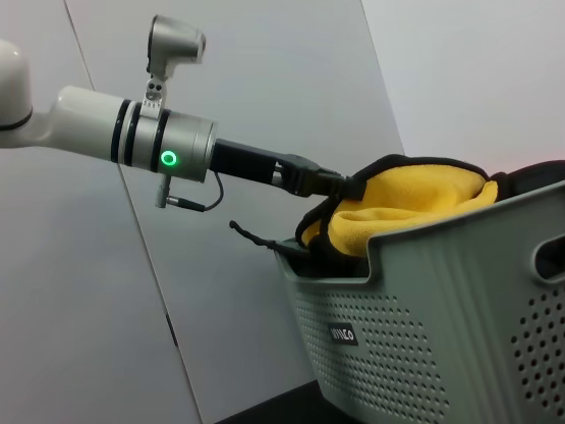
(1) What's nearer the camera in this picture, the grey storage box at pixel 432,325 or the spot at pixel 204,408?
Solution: grey storage box at pixel 432,325
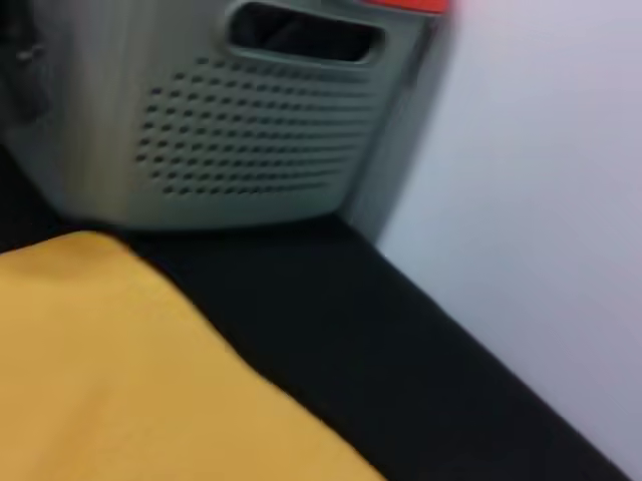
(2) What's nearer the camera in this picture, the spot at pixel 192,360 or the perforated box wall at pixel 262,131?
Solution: spot at pixel 192,360
